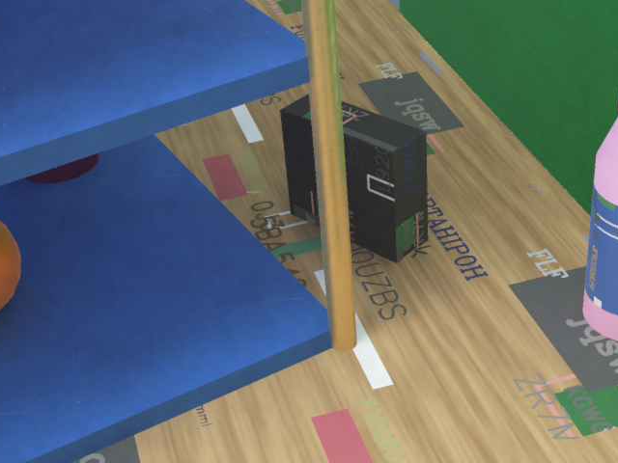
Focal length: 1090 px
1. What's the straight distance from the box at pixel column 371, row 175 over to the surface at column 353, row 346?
0.091 m
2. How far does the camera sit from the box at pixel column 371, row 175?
0.559 m
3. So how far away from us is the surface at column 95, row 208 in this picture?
0.625 m
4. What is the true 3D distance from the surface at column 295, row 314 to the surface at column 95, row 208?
0.158 m
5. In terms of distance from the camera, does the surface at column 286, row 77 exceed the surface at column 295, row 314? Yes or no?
no
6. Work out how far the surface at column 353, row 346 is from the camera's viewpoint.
0.526 m
